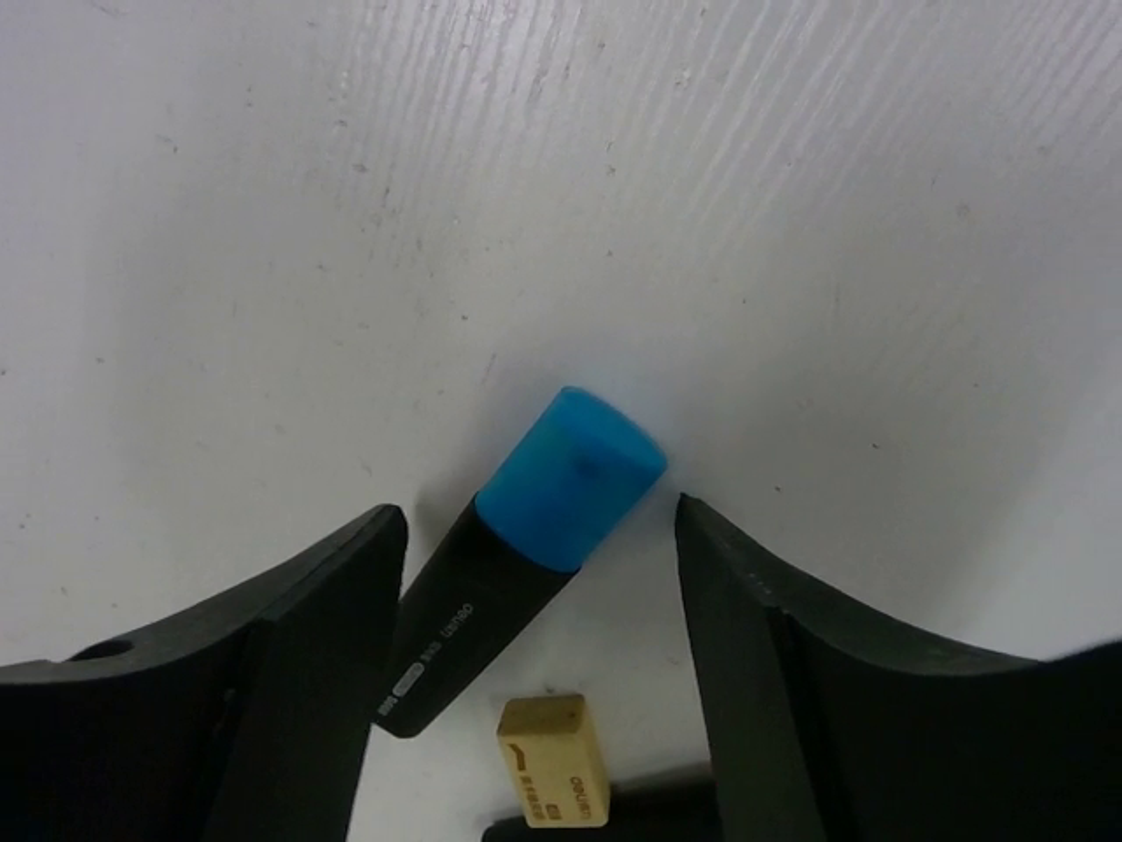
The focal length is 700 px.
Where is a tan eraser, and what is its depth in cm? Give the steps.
Location: (553, 756)
Opposite edges: (510, 775), (600, 752)
Span in pixels = sqrt((600 - 510)**2 + (775 - 752)**2) = 93 px
Actual span ~ 2.3 cm
Depth = focal length * actual span / span in pixels = 700 * 2.3 / 93 = 17.3 cm
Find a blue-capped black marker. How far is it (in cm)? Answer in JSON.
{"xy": [526, 542], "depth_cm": 14.0}
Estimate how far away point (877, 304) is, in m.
0.128
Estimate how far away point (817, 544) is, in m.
0.149
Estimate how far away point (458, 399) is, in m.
0.149
